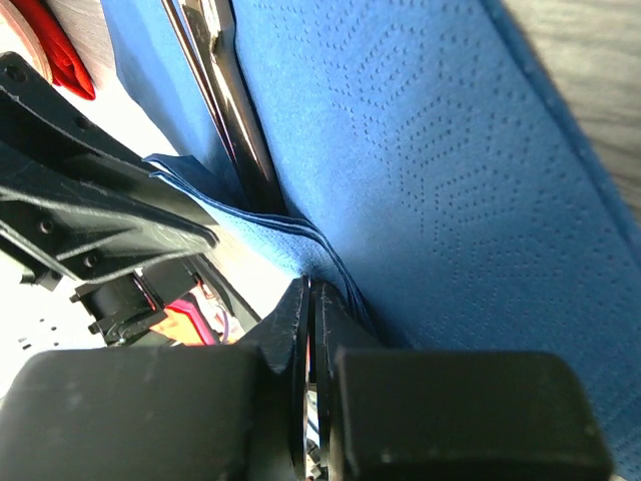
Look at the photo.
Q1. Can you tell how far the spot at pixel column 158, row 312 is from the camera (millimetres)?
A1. 511 millimetres

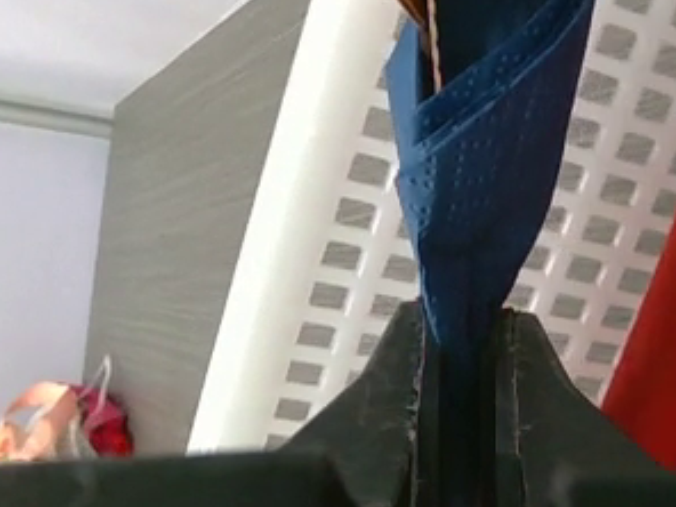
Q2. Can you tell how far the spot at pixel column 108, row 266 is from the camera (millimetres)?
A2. 955 millimetres

